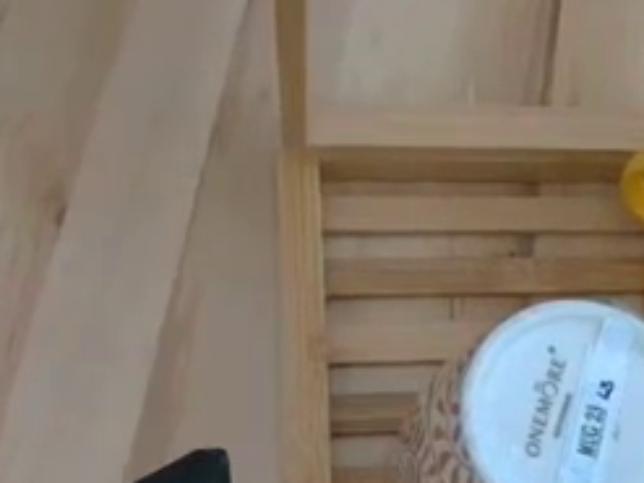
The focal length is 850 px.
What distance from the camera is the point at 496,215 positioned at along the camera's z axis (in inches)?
13.55

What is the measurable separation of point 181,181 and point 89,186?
0.034m

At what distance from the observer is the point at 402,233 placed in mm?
343

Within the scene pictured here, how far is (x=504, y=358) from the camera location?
0.209m

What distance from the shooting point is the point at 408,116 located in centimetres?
33.7

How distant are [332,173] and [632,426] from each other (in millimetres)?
175

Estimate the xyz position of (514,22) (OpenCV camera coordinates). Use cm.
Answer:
(8.8, -9.9, 38.9)

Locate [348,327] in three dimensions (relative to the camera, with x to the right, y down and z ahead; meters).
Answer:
(0.011, 0.033, 0.328)

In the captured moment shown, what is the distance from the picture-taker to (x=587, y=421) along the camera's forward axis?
203 millimetres

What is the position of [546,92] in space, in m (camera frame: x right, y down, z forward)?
(0.099, -0.066, 0.373)

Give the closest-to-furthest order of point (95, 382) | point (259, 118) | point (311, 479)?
1. point (311, 479)
2. point (95, 382)
3. point (259, 118)

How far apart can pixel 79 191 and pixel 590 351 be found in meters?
0.217

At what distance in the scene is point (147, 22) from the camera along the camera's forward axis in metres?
0.383

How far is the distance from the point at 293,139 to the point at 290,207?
0.025 meters

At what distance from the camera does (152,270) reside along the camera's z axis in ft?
1.103

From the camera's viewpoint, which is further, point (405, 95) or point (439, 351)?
point (405, 95)

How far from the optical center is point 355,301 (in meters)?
0.333

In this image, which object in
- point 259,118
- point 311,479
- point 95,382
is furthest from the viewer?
point 259,118

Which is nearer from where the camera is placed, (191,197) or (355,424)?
(355,424)

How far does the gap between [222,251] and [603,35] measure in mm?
200

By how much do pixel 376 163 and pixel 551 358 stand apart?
0.484ft

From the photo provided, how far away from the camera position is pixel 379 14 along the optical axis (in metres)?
0.388

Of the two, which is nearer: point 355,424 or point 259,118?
point 355,424
